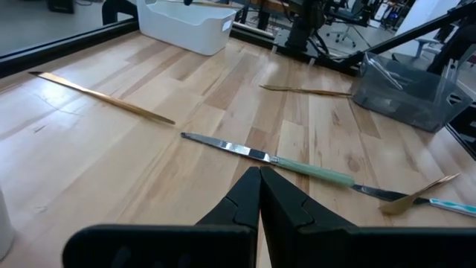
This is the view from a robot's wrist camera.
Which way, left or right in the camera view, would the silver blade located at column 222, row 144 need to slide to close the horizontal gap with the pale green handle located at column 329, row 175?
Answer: right
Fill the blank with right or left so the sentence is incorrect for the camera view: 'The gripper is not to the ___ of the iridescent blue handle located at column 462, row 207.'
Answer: left
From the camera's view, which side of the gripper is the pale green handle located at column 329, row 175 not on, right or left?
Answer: left
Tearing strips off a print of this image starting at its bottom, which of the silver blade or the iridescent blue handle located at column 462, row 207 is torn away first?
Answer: the iridescent blue handle
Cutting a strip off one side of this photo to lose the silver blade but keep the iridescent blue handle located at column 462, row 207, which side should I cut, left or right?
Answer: left
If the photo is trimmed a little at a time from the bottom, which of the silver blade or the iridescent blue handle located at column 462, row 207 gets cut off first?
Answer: the iridescent blue handle
